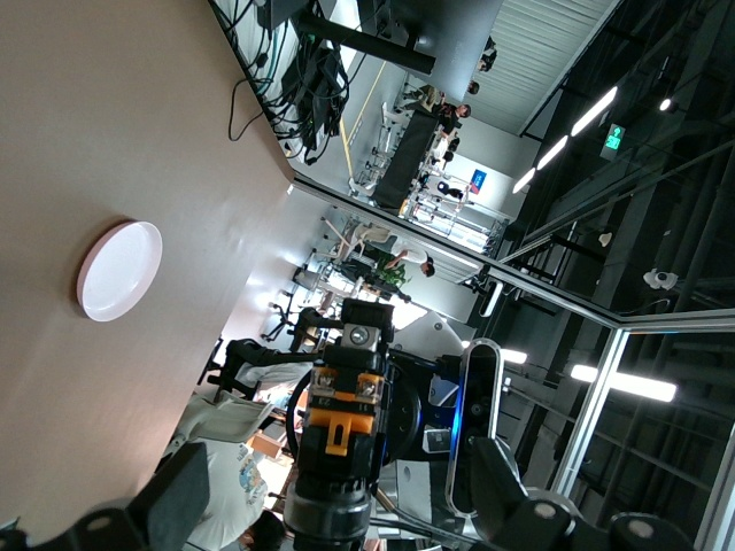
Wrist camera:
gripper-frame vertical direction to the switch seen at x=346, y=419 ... down
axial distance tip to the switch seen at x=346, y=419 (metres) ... 0.112
